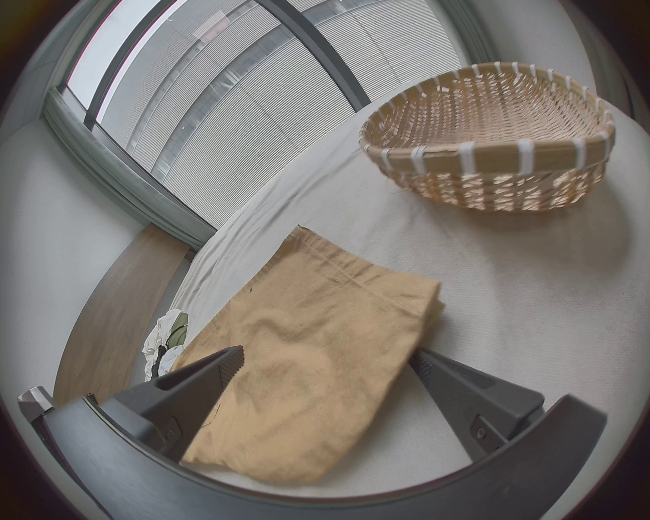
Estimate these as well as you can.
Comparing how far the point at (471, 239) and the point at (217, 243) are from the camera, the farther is the point at (217, 243).
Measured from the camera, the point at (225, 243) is 0.676 metres away.
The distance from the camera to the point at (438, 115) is 0.190 metres.
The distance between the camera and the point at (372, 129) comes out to 0.183 metres.
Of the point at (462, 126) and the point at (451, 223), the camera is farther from the point at (462, 126).
